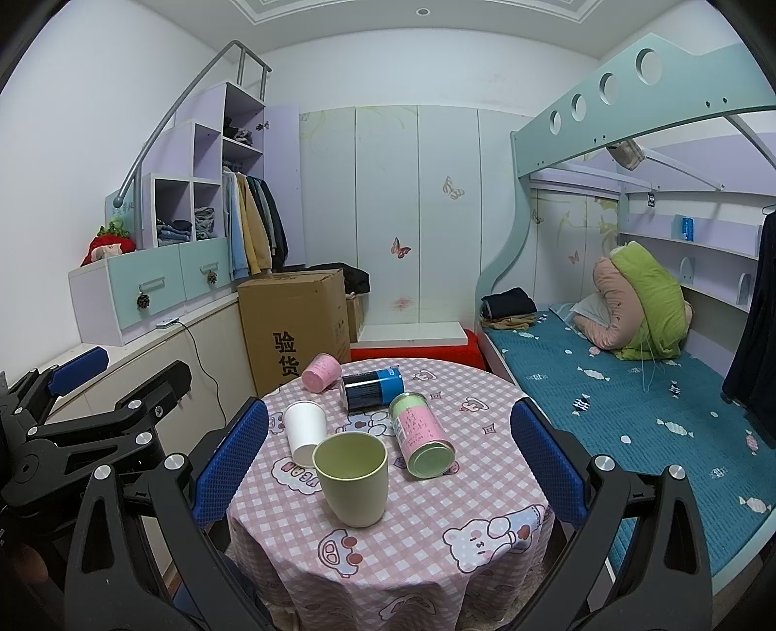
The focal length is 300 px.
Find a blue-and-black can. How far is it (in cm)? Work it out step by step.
Location: (371, 389)
Edge pixels: (345, 396), (403, 384)
Size in pixels = √((403 − 345)² + (396 − 384)²) = 59 px
Actual size ≈ 10.8 cm
Depth = focal length × actual size ÷ size in pixels = 300 × 10.8 ÷ 59 = 54.9 cm
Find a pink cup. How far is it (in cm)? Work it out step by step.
Location: (321, 372)
Edge pixels: (306, 390), (336, 360)
Size in pixels = √((336 − 306)² + (390 − 360)²) = 42 px
Actual size ≈ 9.1 cm
Depth = focal length × actual size ÷ size in pixels = 300 × 9.1 ÷ 42 = 65.0 cm
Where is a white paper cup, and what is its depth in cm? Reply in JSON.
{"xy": [304, 432], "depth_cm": 39.7}
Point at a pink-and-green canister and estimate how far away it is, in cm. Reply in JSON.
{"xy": [422, 440], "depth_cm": 36.5}
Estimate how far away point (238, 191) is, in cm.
131.8
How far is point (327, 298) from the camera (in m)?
1.264
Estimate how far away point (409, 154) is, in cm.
169.5
